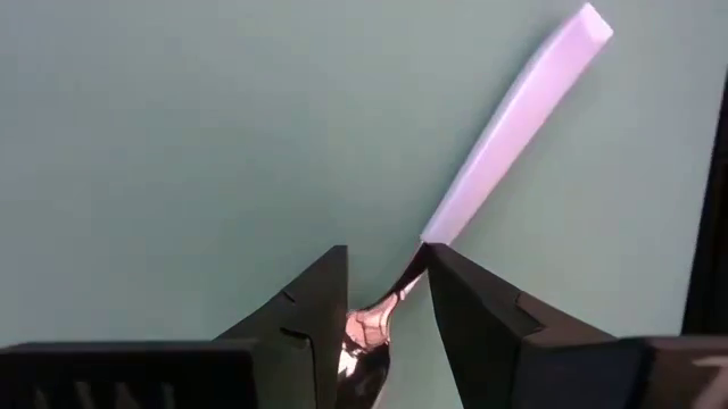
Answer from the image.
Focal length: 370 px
Q: Pixel (132,125) or pixel (694,30), which one's closer?
A: pixel (132,125)
Q: How far from pixel (433,144) is pixel (528,150)? A rough figure will do.
A: 3 centimeters
Q: need distance the pale-blue spoon near (513,119) to pixel (694,30)
A rough figure will do.
A: 9 centimeters
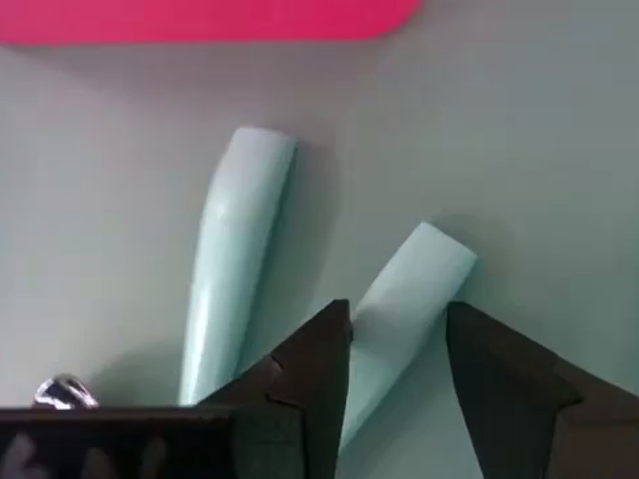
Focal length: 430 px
Q: Pixel (139,81) or pixel (389,246), which one's closer?
A: pixel (389,246)
Q: How far from pixel (389,246) is pixel (139,81)? A rough figure will do.
A: 10 centimeters
Q: need distance pixel (160,265) to pixel (599,334)
A rough figure will do.
A: 13 centimeters
